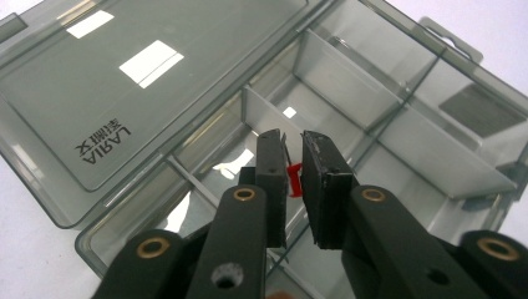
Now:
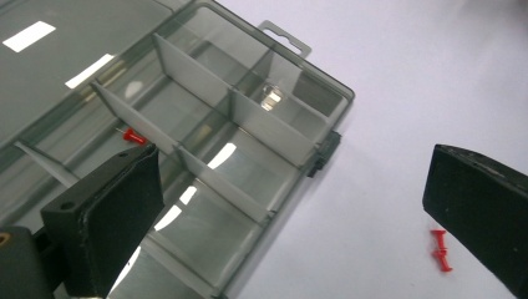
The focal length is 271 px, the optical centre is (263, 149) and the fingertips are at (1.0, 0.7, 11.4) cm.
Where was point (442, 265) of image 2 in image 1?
out of view
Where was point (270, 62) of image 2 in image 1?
[430, 71]
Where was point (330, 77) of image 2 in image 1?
[516, 94]
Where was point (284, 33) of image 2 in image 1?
[449, 34]
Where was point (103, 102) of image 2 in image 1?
[241, 106]
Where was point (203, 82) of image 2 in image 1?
[347, 87]
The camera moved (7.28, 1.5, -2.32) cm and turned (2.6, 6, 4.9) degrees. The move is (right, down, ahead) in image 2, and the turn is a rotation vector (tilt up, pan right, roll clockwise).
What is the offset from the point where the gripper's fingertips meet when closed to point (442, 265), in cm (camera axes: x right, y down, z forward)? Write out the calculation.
Match in image 1: out of view, so can't triangulate
Depth by eye: about 18.6 cm
Right of the camera = (x - centre x) * depth / focal length = (442 - 263) * 18.6 / 271 = 12.3 cm
Down from the camera = (y - centre y) * depth / focal length = (265 - 149) * 18.6 / 271 = 8.0 cm
From the fingertips = (right, down, depth) - fingertips = (12.3, 8.0, 18.6) - (1.0, 0.7, 11.4) = (11.3, 7.3, 7.2) cm
Would the fingertips close on that exact spot? no
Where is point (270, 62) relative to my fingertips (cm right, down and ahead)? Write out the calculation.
Match in image 1: (430, 71)
Lens distortion: small
Corrected for the turn = (430, 71) rotated by (-2.6, -6, -4.9) degrees = (385, 76)
Parallax in x = 385 - 270 = 115 px
Pixels from centre = 385 - 263 = 122 px
Depth = (focal length * move right - pixels from centre * move ahead) / parallax = (271 * 7.28 - 122 * (-2.32)) / 115 = (1972.88 - (-283.04)) / 115 = 2255.92 / 115 = 19.6 cm
Right of the camera = (x - centre x) * depth / focal length = (270 - 263) * 19.6 / 271 = 0.5 cm
Down from the camera = (y - centre y) * depth / focal length = (62 - 149) * 19.6 / 271 = -6.3 cm
From the fingertips = (right, down, depth) - fingertips = (0.5, -6.3, 19.6) - (1.0, 0.7, 11.4) = (-0.5, -7.0, 8.2) cm
Would the fingertips close on that exact spot? no
